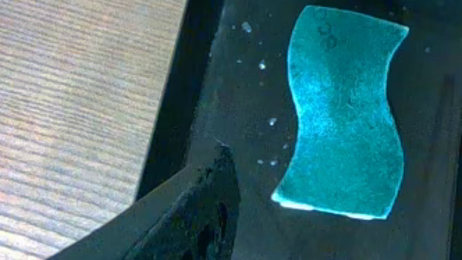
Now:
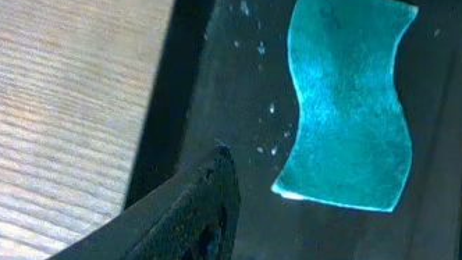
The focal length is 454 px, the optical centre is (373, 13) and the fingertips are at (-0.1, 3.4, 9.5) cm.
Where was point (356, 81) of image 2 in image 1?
[352, 95]
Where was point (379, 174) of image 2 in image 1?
[373, 183]
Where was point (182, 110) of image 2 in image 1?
[187, 124]
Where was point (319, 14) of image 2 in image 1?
[317, 33]
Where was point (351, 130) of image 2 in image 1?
[347, 141]
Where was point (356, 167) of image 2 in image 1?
[352, 176]
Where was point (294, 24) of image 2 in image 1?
[293, 42]
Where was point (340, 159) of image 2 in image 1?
[336, 168]
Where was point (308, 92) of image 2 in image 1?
[306, 106]
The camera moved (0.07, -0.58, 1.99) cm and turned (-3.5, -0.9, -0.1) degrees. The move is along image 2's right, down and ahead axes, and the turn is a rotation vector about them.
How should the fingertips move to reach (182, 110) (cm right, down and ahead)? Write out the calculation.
Same point in image 1: (187, 124)
Lens distortion: small
With the camera's turn undone = (187, 124) rotated by (3.5, 0.9, 0.1) degrees = (197, 94)
Shift in y = 94 - 110 = -16 px
Pixels from centre = 94 - 13 = 81 px
Depth = (focal length * move down - pixels from centre * move ahead) / shift = (454 * (-0.58) - 81 * 1.99) / (-16) = (-263.32 - 161.19) / (-16) = -424.51 / (-16) = 26.5 cm
Right of the camera = (x - centre x) * depth / focal length = (182 - 373) * 26.5 / 454 = -11.1 cm
Down from the camera = (y - centre y) * depth / focal length = (110 - 13) * 26.5 / 454 = 5.7 cm
From the fingertips = (right, down, depth) - fingertips = (-11.1, 5.7, 26.5) - (-0.1, 3.4, 9.5) = (-11.0, 2.3, 17.0) cm
Would closing now pinch that exact spot? no
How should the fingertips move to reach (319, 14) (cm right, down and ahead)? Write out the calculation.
Same point in image 1: (317, 33)
Lens distortion: small
With the camera's turn undone = (317, 33) rotated by (3.5, 0.9, 0.1) degrees = (324, 5)
Shift in y = 5 - 14 = -9 px, too small to triangulate
Depth by eye ≈ 25.4 cm
Right of the camera = (x - centre x) * depth / focal length = (319 - 373) * 25.4 / 454 = -3.0 cm
Down from the camera = (y - centre y) * depth / focal length = (14 - 13) * 25.4 / 454 = 0.1 cm
From the fingertips = (right, down, depth) - fingertips = (-3.0, 0.1, 25.4) - (-0.1, 3.4, 9.5) = (-2.9, -3.3, 15.9) cm
Would closing now pinch that exact spot? no
